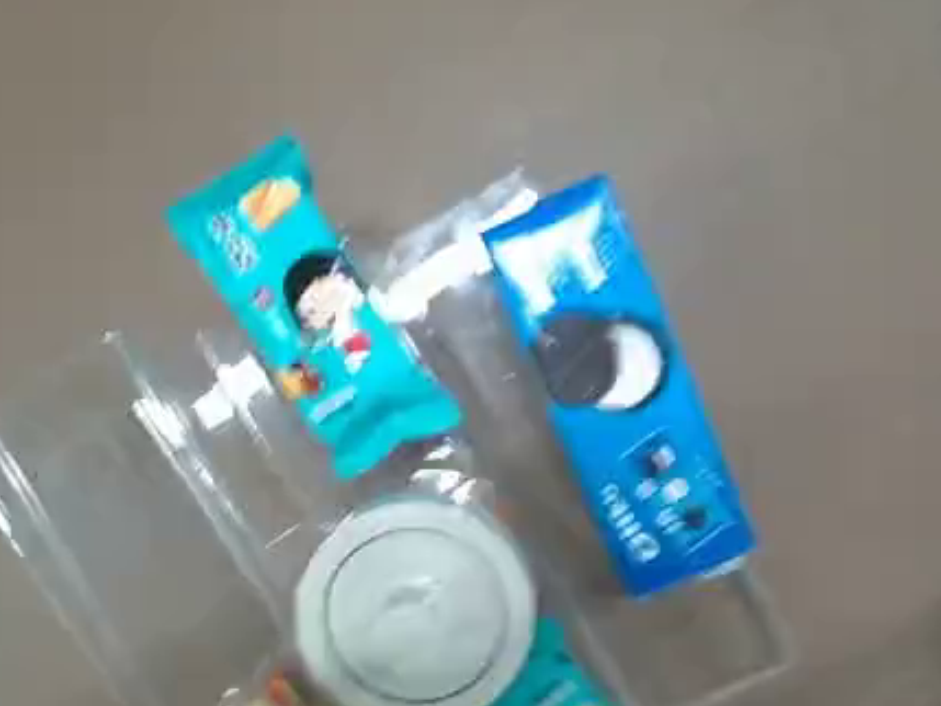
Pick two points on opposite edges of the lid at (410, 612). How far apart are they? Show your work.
Real span ≈ 7.9 cm
Endpoints: (297, 612), (534, 612)
Span in pixels = 534 - 297 = 237 px
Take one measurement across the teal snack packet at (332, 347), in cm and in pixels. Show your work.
Real span ≈ 11.8 cm
Endpoints: (226, 173), (394, 448)
Span in pixels = √((394 - 226)² + (448 - 173)²) = 322 px
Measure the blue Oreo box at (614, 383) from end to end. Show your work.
Real span ≈ 17.2 cm
Endpoints: (541, 200), (692, 575)
Span in pixels = √((692 - 541)² + (575 - 200)²) = 404 px
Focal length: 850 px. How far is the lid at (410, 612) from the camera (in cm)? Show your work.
Depth = focal length × real span / span in pixels = 850 × 7.9 / 237 = 28.3 cm
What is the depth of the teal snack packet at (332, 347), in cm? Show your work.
Depth = focal length × real span / span in pixels = 850 × 11.8 / 322 = 31.1 cm
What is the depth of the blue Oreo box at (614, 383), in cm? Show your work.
Depth = focal length × real span / span in pixels = 850 × 17.2 / 404 = 36.2 cm
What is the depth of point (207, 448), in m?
0.440
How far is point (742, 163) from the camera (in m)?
0.432
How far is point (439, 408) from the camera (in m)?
0.332
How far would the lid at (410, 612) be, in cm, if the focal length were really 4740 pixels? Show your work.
Depth = focal length × real span / span in pixels = 4740 × 7.9 / 237 = 158.0 cm
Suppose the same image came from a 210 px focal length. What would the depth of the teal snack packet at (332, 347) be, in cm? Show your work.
Depth = focal length × real span / span in pixels = 210 × 11.8 / 322 = 7.7 cm
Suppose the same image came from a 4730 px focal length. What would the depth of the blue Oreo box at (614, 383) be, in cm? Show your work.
Depth = focal length × real span / span in pixels = 4730 × 17.2 / 404 = 201.4 cm
